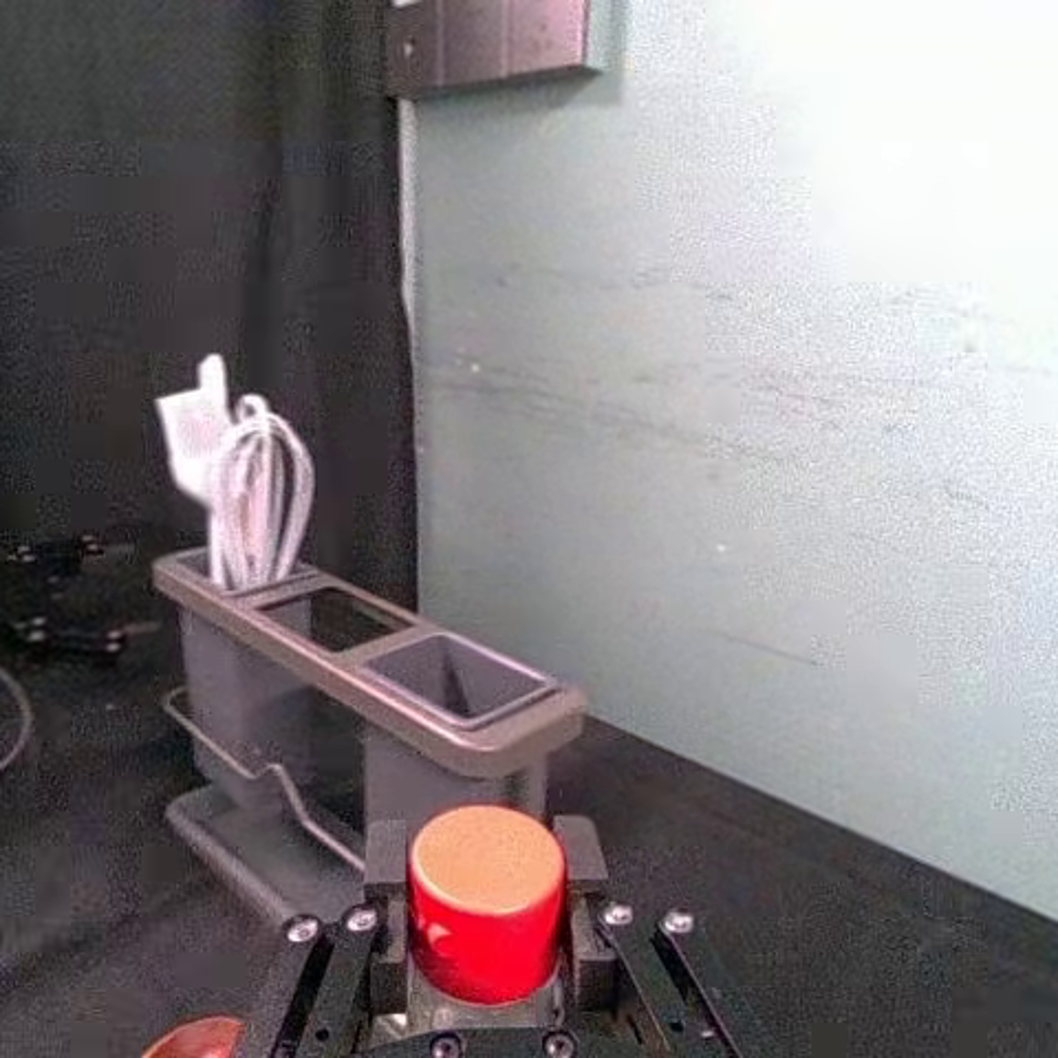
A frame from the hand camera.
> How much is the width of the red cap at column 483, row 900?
Maybe 25 mm.
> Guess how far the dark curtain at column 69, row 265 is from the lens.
I'd say 880 mm.
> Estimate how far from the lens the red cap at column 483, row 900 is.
Roughly 134 mm from the viewpoint.
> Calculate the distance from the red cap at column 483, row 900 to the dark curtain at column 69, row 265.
Around 895 mm, point to point.
